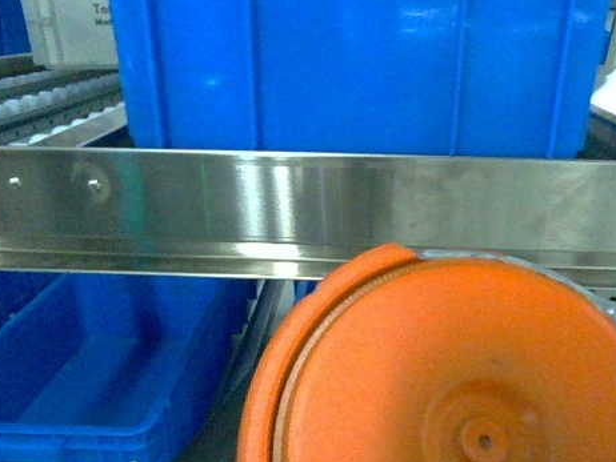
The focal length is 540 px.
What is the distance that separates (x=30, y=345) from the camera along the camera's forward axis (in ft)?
3.097

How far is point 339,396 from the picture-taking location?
7.7 centimetres

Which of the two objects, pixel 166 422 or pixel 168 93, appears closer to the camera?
pixel 168 93

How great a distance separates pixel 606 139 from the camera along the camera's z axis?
476mm

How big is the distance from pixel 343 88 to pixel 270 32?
0.058m

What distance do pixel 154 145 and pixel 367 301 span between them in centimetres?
33.2

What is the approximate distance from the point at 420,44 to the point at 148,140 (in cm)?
19.6

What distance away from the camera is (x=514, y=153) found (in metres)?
0.353

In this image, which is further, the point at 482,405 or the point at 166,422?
the point at 166,422

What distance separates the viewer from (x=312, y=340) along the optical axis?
7.8 centimetres

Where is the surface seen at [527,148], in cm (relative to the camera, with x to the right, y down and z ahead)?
(14.8, -5.6, 35.0)

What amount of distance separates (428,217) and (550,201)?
8.2cm

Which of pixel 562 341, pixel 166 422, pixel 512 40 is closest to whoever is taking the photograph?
pixel 562 341

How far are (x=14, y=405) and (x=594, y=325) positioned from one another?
1015 millimetres

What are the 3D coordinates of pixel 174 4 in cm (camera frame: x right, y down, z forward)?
(-8.3, -14.2, 34.0)

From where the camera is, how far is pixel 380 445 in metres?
0.076

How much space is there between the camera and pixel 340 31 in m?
0.333

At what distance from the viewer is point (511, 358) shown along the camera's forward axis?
7.7cm

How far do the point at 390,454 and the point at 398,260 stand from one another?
0.028 metres

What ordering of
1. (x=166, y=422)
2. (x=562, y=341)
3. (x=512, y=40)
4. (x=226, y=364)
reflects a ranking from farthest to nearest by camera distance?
1. (x=226, y=364)
2. (x=166, y=422)
3. (x=512, y=40)
4. (x=562, y=341)

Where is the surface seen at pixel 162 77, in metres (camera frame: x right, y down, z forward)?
(-0.096, -0.102, 0.361)

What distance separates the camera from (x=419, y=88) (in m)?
0.342
